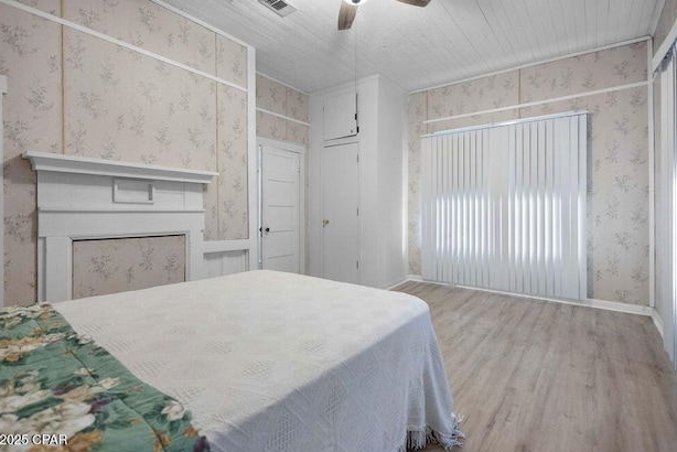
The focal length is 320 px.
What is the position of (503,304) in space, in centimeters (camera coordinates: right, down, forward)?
(186, 89, 360)

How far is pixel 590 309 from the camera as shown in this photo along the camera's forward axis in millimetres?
3428

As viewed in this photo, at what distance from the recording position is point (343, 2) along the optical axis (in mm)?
2288

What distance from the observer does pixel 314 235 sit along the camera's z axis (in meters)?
4.76

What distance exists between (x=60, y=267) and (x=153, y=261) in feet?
1.93

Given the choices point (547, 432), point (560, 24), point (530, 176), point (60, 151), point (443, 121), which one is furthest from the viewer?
point (443, 121)

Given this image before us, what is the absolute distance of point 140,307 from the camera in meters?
1.33

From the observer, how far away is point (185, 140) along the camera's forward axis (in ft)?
9.13

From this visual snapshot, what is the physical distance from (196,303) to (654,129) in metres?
4.26

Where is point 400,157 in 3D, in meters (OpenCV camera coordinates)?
(0.92, -1.01, 4.69)

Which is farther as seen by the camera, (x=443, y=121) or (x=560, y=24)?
(x=443, y=121)

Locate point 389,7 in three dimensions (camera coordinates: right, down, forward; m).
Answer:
(0.44, -1.89, 2.75)

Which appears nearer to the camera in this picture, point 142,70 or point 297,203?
point 142,70

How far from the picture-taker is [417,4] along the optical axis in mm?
2257

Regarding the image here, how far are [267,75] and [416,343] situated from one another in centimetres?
392

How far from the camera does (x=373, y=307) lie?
53.2 inches

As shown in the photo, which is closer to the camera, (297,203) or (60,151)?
(60,151)

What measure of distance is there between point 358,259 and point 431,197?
4.46 ft

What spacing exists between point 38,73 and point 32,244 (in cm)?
109

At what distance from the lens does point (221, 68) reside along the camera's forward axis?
3053mm

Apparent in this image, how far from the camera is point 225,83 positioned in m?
3.08

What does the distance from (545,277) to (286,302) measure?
3480 mm

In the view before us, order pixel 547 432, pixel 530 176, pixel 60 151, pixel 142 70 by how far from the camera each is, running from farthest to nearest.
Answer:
pixel 530 176
pixel 142 70
pixel 60 151
pixel 547 432
